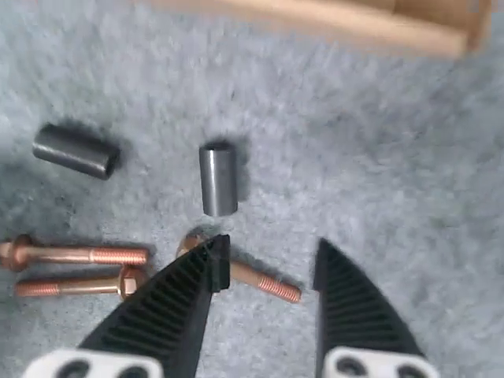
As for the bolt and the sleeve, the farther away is the bolt.
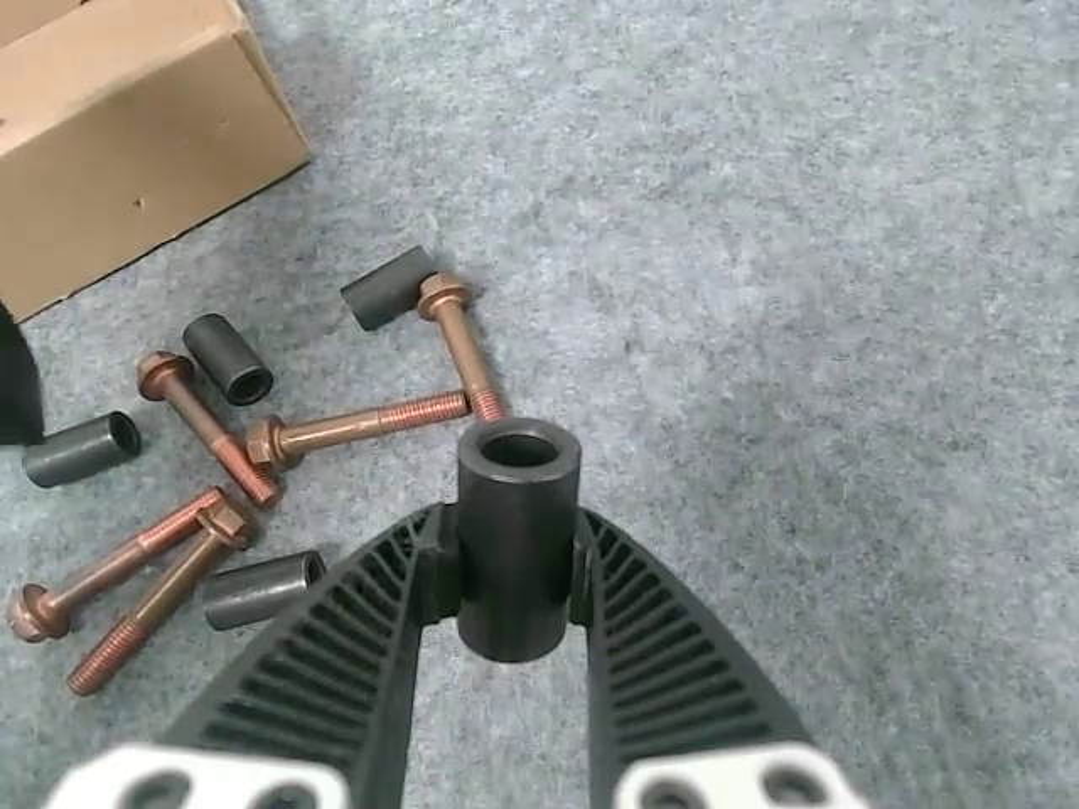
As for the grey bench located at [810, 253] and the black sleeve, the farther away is the grey bench.
